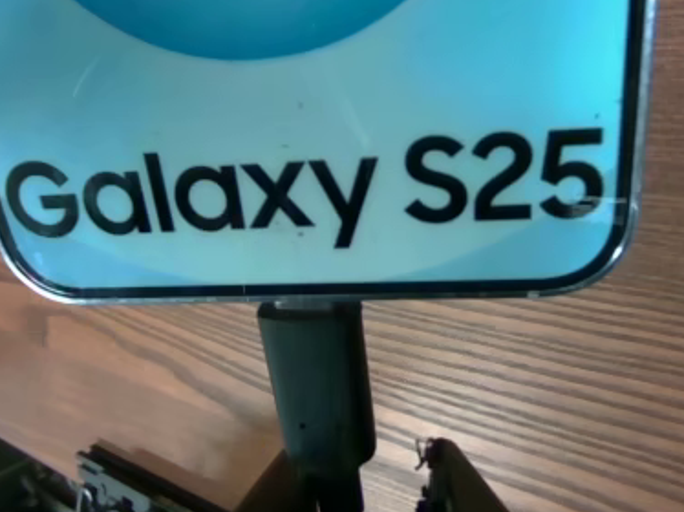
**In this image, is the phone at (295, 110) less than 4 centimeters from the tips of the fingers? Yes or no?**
no

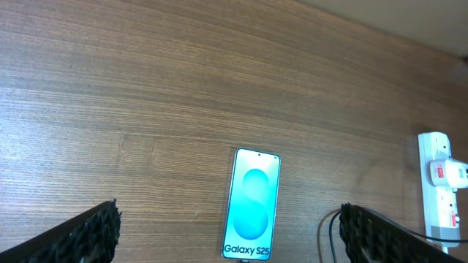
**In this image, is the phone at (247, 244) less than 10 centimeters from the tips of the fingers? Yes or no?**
no

